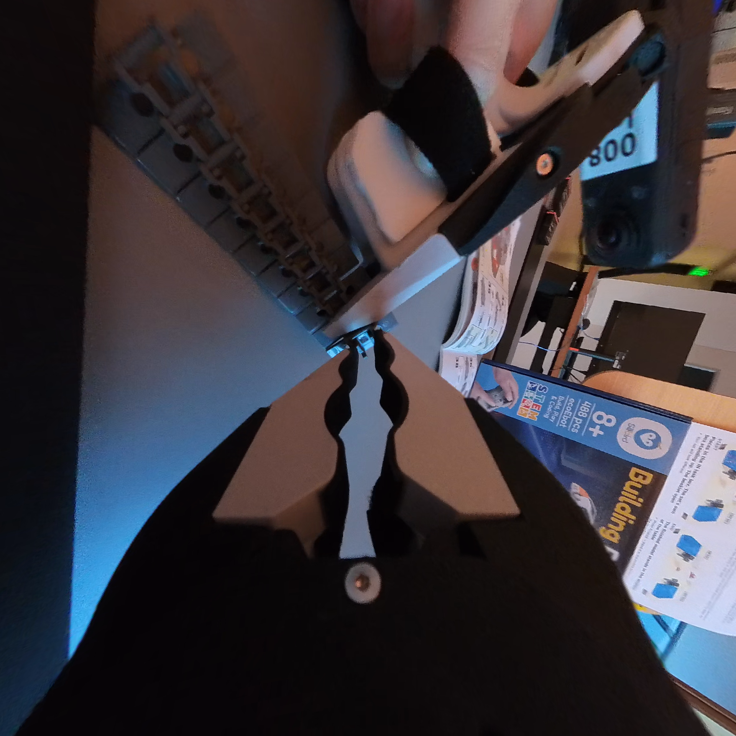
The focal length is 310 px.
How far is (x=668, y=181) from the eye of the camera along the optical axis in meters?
0.133

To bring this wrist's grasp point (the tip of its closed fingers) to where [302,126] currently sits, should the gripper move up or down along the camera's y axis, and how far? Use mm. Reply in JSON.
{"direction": "up", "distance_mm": 83}

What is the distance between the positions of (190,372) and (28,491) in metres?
0.053

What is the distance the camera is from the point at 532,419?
40.2 cm

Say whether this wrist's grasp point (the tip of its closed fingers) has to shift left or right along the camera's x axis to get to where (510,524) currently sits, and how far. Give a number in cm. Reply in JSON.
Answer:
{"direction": "right", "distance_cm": 3.0}

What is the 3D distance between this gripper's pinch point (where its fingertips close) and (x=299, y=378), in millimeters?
42

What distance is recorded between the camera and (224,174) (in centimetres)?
9.4

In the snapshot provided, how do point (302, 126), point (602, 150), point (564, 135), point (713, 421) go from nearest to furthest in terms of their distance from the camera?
point (564, 135), point (302, 126), point (602, 150), point (713, 421)

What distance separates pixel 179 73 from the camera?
0.076m

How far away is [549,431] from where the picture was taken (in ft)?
1.280

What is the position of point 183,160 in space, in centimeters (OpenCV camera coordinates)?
(-5.4, -6.0, 9.0)

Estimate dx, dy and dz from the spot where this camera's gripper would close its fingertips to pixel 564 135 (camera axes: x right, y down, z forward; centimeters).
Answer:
(6.4, -6.0, -5.5)

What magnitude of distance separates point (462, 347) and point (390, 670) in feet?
1.016

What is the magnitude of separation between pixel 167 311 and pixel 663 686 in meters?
0.141

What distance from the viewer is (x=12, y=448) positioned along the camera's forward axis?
0.070 metres

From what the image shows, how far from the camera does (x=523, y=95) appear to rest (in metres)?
0.112

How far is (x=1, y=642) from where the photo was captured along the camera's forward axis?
7.8 centimetres

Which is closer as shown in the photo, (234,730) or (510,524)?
(234,730)

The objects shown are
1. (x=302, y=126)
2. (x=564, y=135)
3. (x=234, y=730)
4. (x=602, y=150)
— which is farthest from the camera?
(x=602, y=150)

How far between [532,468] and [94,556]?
0.148m

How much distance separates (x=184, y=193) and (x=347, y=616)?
116 millimetres

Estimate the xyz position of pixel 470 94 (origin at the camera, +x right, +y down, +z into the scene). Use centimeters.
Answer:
(3.1, -8.2, 9.3)

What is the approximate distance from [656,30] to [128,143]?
0.167m

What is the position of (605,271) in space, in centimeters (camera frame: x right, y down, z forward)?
(142.3, -57.9, 184.7)

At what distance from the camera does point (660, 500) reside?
0.430 meters

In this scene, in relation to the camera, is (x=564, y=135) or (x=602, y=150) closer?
(x=564, y=135)

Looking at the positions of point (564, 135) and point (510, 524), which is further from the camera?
point (564, 135)
